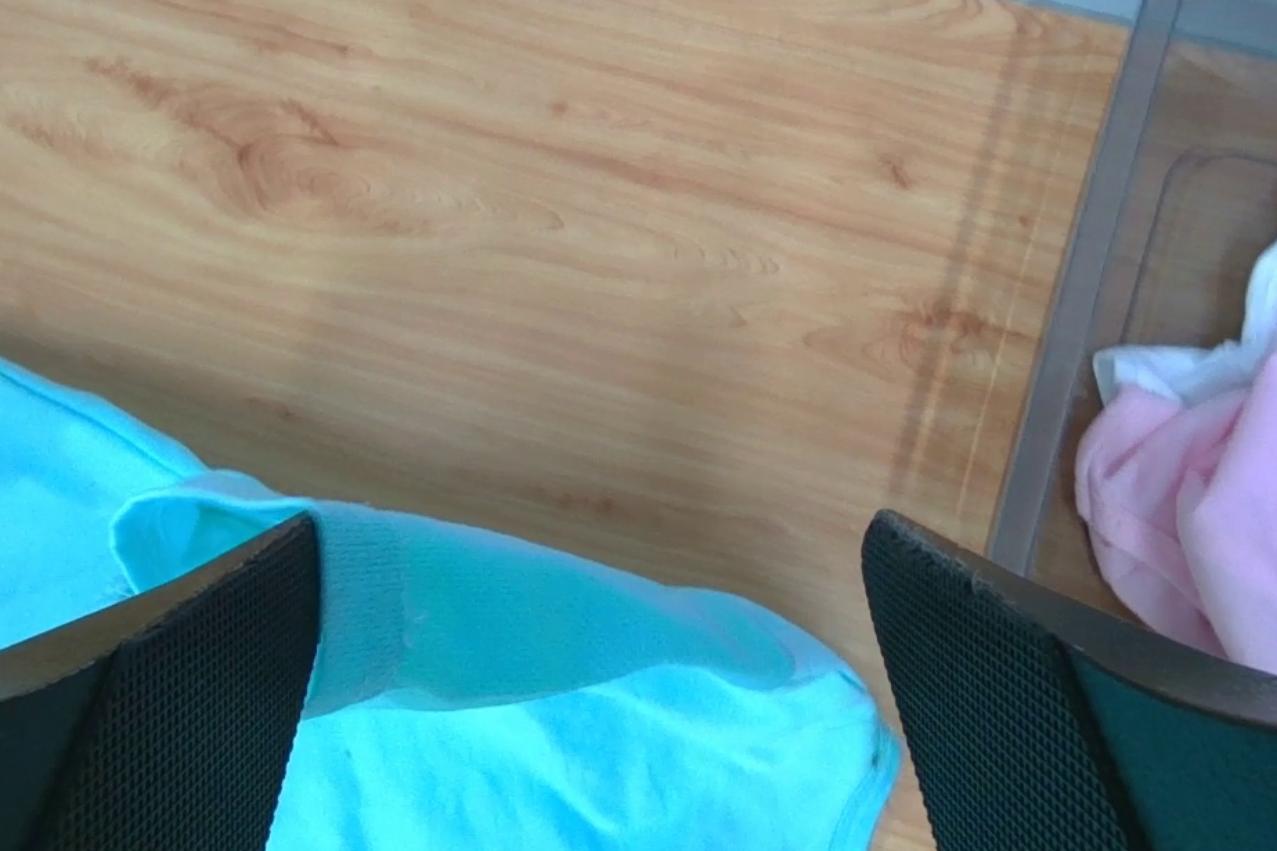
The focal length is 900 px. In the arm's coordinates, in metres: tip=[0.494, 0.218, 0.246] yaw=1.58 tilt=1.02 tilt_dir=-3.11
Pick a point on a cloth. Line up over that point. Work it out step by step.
Cloth: pixel (594, 745)
Spot straight below the gripper: (632, 530)
Error right in the image ≈ -0.016 m
Error up in the image ≈ -0.087 m
Image right, in the arm's axes = (cos(yaw), sin(yaw)) = (cos(1.58), sin(1.58)) = (-0.009, 1.000)
Image up, in the arm's axes = (-sin(yaw), cos(yaw)) = (-1.000, -0.009)
Move = error right · image right + error up · image up = -0.016 · (-0.009, 1.000) + (-0.087) · (-1.000, -0.009) = (0.087, -0.015) m
Target = tip + move = (0.494, 0.218) + (0.087, -0.015) = (0.581, 0.203) m
Length of the move = √(0.087² + (-0.015)²) = 0.088 m
Already lined up (within 0.02 m)? 0.088 ≥ 0.02, so no
